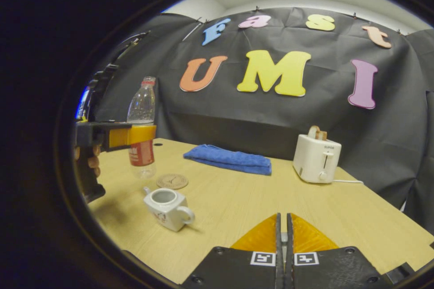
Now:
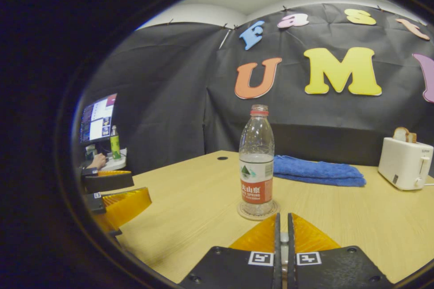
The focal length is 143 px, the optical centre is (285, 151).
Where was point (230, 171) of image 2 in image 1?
[161, 156]
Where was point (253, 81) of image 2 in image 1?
[197, 75]
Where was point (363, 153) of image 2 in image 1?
[282, 148]
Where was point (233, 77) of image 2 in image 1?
[182, 70]
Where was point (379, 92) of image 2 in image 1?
[302, 93]
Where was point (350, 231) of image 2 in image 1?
[236, 205]
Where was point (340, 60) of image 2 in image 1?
[275, 62]
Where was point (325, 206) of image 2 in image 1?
[224, 186]
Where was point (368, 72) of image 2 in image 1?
[297, 75]
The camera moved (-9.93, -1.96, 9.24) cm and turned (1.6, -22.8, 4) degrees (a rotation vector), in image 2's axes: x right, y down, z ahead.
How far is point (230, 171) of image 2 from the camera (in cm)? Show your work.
Same point in image 1: (161, 156)
Lens distortion: too large to triangulate
Depth by eye ≈ 49.5 cm
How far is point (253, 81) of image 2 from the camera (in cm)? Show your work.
Same point in image 1: (197, 75)
Lens distortion: too large to triangulate
Depth by eye ≈ 69.7 cm
